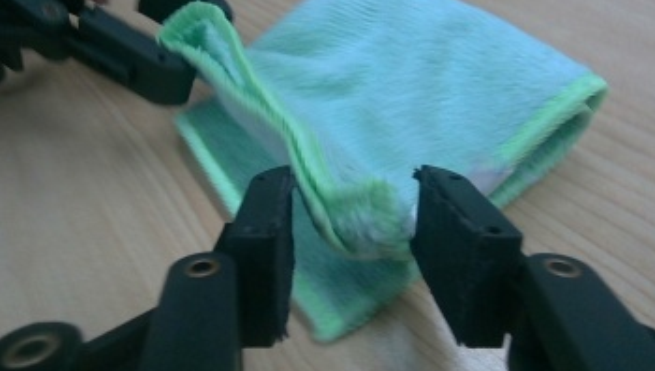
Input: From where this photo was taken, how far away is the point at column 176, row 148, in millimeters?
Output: 178
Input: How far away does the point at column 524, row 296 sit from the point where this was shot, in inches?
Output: 2.6
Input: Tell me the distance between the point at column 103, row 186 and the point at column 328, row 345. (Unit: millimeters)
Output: 117
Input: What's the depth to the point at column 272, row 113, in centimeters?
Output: 11.3
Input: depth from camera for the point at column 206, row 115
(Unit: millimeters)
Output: 181
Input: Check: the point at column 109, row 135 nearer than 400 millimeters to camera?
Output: Yep
